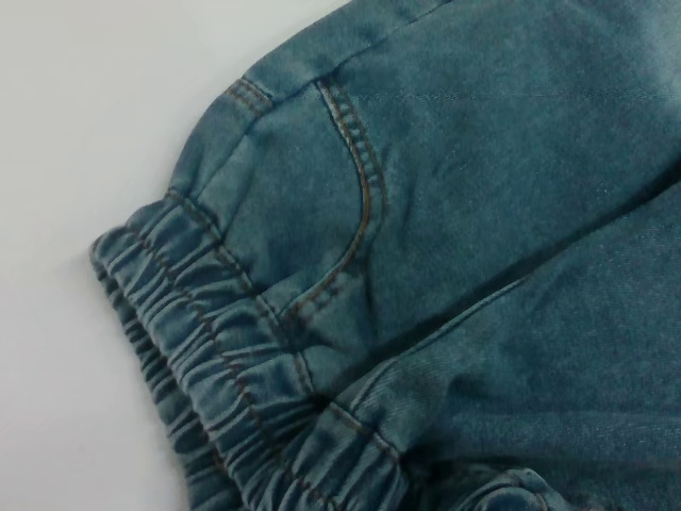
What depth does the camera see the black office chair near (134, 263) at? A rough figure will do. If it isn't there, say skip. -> skip
